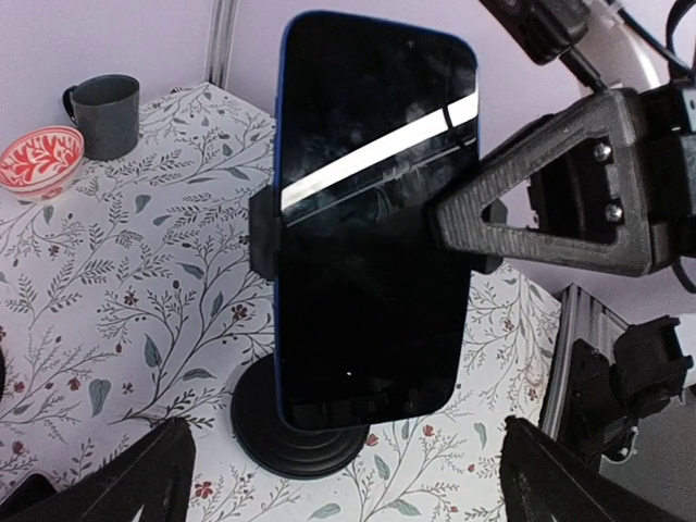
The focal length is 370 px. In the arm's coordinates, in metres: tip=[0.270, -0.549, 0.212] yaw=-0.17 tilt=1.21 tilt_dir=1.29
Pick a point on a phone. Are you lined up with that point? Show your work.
Phone: at (377, 113)
Going straight down, the gripper lands at: (267, 497)
Gap right in the picture ≈ -0.007 m, after correcting for the viewing angle (in raw pixels, the point is right of the landing spot)
Gap up in the picture ≈ 0.080 m
Picture right, in the arm's axes = (cos(yaw), sin(yaw)) = (cos(-0.17), sin(-0.17)) = (0.986, -0.169)
Picture up, in the arm's axes = (-sin(yaw), cos(yaw)) = (0.169, 0.986)
Move = gap right × picture right + gap up × picture up = -0.007 × (0.986, -0.169) + 0.080 × (0.169, 0.986) = (0.007, 0.080) m
New position = tip + move = (0.270, -0.549) + (0.007, 0.080) = (0.277, -0.469) m
Length of the move = √(0.007² + 0.080²) = 0.080 m
Lined up (within 0.02 m)? 0.080 ≥ 0.02, so no
